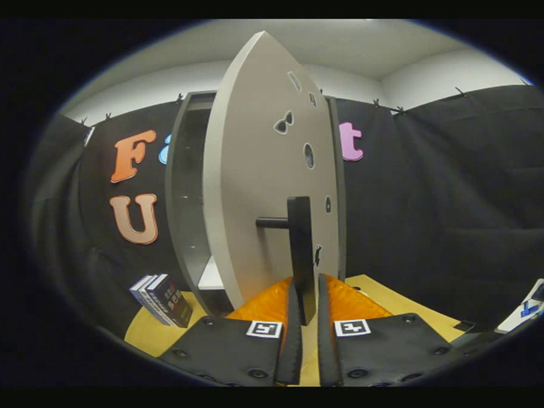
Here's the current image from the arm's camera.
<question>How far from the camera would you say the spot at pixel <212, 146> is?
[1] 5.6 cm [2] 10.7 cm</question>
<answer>[2] 10.7 cm</answer>
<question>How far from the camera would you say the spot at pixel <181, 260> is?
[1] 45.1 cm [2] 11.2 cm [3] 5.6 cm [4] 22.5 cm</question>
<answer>[1] 45.1 cm</answer>
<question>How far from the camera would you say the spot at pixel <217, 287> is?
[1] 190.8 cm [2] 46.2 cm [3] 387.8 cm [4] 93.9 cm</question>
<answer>[2] 46.2 cm</answer>
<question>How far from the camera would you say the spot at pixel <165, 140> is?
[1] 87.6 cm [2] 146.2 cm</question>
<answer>[1] 87.6 cm</answer>
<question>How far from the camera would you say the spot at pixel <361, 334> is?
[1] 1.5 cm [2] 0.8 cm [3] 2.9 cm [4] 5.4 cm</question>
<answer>[4] 5.4 cm</answer>
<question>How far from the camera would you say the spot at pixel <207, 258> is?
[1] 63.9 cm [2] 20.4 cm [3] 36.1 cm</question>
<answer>[1] 63.9 cm</answer>
